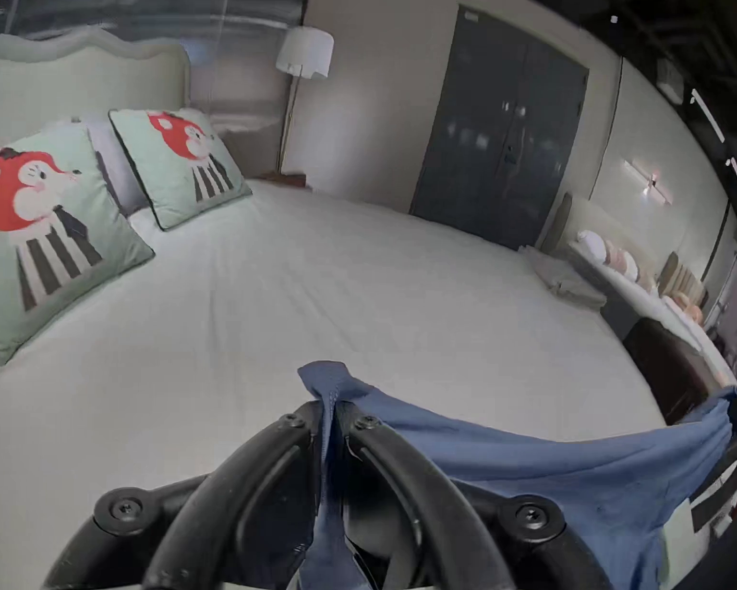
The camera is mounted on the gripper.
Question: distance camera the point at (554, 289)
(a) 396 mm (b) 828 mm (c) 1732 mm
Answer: b

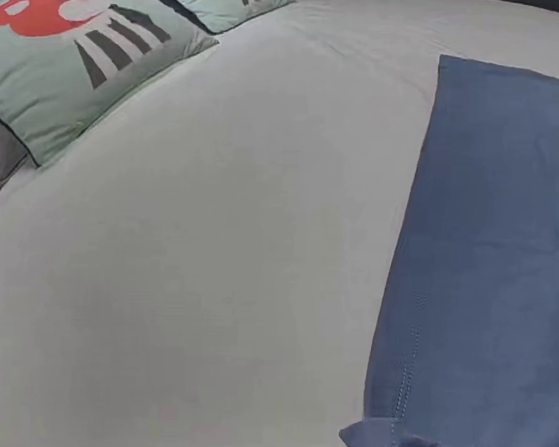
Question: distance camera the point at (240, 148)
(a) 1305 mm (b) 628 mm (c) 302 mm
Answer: c

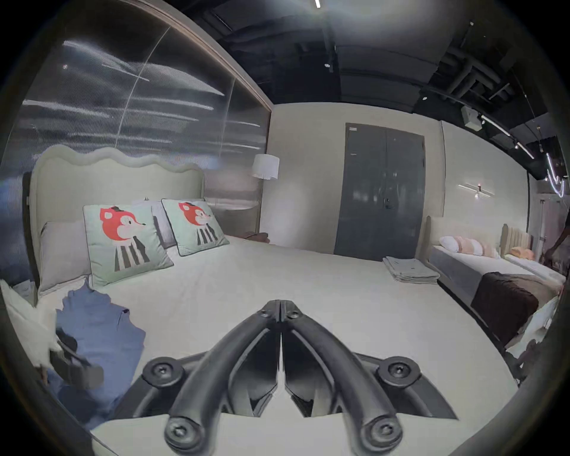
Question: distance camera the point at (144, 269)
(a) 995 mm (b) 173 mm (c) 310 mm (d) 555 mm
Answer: d

